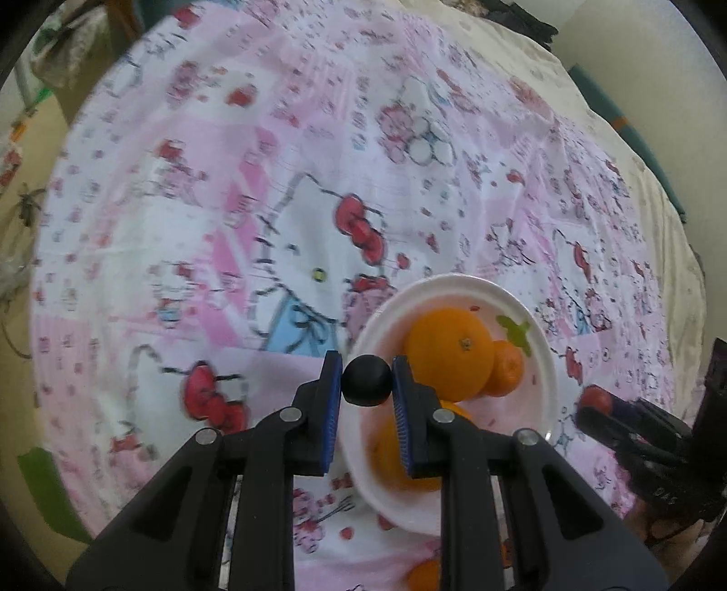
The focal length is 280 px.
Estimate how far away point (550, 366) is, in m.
0.207
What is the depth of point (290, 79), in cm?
20.9
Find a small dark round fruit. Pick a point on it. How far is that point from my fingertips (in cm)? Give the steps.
Where the fingertips would meet: pixel (364, 364), depth ≈ 13.1 cm
Small dark round fruit: pixel (367, 381), depth ≈ 10.9 cm
Ahead = object depth − fingertip depth = 10.9 − 13.1 = -2.2 cm
Right of the fingertips ≈ 0.1 cm
Down from the fingertips ≈ 0.1 cm
Distance = √(ahead² + right² + down²) = √((-2.2)² + 0.1² + 0.1²) = 2.2 cm
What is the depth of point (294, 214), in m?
0.188
